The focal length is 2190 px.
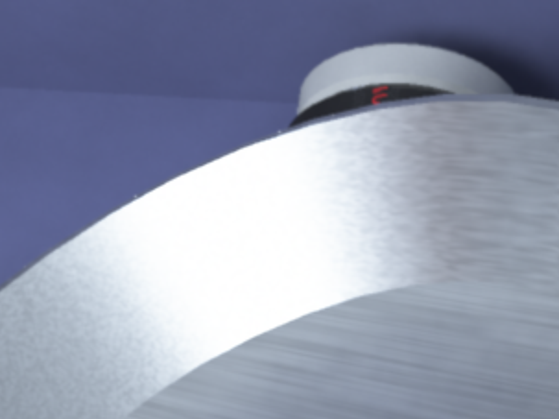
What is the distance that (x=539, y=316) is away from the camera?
54.3 centimetres

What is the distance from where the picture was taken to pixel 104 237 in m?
0.602

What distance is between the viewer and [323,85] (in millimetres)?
679

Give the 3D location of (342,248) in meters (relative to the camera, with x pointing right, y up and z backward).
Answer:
(0.017, -0.010, -0.591)

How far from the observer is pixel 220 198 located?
0.599 metres

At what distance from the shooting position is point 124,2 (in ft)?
2.344

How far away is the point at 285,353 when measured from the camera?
585 millimetres

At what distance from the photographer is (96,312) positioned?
600 millimetres

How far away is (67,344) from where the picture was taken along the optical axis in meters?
0.598

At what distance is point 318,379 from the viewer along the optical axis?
1.862 feet
